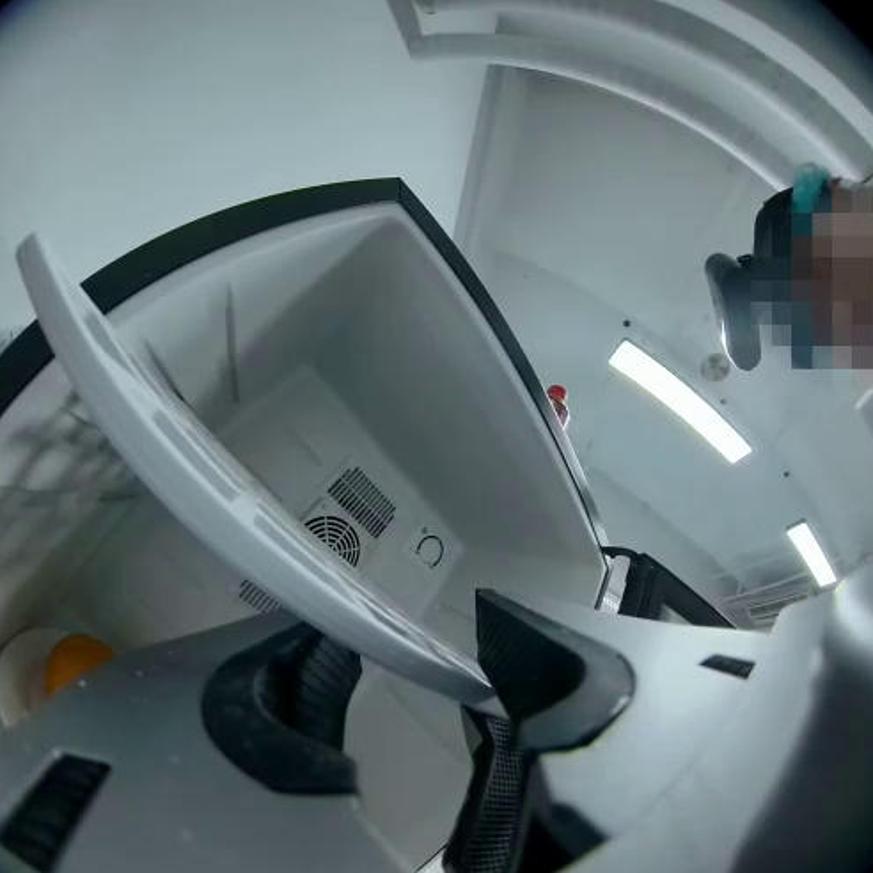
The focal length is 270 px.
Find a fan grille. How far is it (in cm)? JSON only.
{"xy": [332, 529], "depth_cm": 28.5}
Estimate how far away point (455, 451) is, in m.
0.25
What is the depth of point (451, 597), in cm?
33.4
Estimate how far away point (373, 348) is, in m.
0.21
